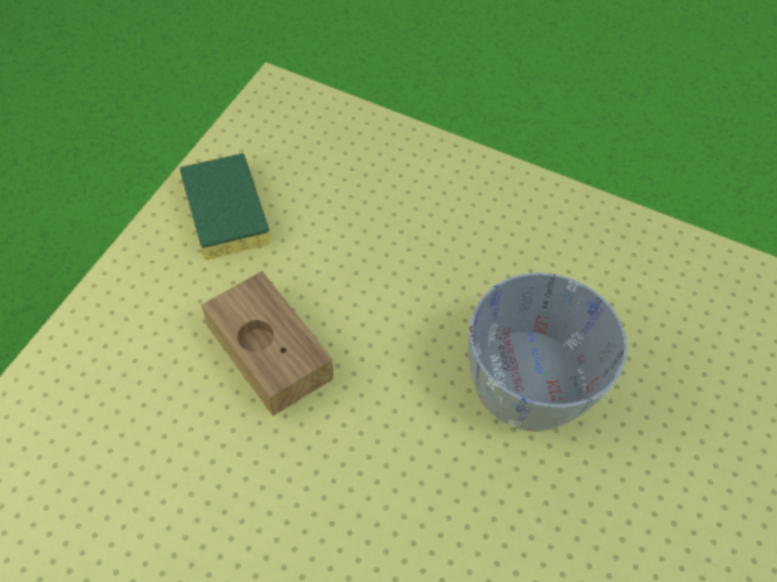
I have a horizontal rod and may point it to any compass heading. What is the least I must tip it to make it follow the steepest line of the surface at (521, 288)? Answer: 84°
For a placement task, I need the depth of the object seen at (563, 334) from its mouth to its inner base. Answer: 2.7 in
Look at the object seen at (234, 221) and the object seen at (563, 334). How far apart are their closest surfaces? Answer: 8.2 in
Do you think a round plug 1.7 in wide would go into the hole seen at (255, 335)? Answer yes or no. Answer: no
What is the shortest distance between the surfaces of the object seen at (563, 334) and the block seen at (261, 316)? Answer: 4.2 in
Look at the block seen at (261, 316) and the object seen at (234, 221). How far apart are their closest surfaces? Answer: 1.9 in
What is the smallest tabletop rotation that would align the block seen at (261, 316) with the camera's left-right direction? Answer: 53°
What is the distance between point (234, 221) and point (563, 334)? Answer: 12.0 in
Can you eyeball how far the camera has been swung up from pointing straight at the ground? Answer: 34°
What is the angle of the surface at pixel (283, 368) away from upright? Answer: 90°
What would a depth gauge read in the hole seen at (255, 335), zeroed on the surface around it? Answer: 0.6 in
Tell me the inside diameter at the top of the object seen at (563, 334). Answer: 4.5 in
